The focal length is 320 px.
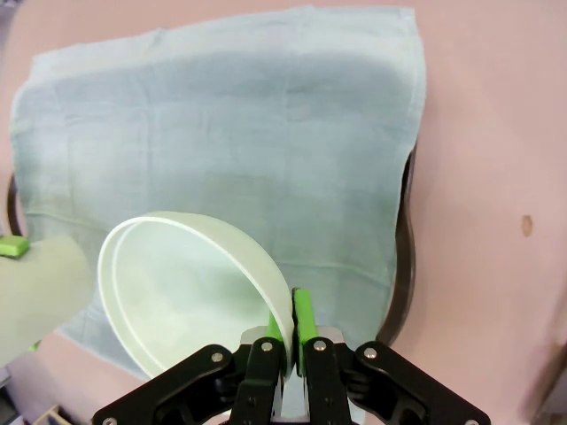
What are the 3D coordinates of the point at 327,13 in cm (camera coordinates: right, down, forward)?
(2.9, -14.0, 18.8)

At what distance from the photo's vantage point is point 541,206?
18.0 centimetres

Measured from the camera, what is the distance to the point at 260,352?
3.97 inches

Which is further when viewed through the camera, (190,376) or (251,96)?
(251,96)

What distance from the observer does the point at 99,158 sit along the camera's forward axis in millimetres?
256

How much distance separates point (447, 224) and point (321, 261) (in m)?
0.093

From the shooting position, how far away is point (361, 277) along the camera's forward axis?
21.3 cm

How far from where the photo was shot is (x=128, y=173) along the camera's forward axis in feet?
0.823

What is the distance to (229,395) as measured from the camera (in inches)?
3.87

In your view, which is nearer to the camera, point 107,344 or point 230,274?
point 230,274

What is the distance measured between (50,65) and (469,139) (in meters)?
0.408

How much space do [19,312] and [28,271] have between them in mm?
30

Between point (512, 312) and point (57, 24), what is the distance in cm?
52.9

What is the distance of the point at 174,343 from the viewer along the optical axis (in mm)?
171

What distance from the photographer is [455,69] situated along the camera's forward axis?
0.178 m

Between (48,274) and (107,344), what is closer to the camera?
(48,274)

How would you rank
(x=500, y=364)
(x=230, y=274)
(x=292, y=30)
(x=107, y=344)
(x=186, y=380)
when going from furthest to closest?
(x=107, y=344) → (x=500, y=364) → (x=292, y=30) → (x=230, y=274) → (x=186, y=380)

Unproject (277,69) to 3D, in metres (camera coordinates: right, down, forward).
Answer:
(-0.005, -0.095, 0.190)

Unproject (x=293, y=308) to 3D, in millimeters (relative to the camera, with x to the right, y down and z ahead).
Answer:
(4, 38, 132)

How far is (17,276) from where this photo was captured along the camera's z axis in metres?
0.154

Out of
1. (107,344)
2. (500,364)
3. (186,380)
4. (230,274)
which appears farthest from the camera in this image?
(107,344)

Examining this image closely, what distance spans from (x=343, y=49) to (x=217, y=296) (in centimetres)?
16.2

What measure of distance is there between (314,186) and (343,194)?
0.020 m
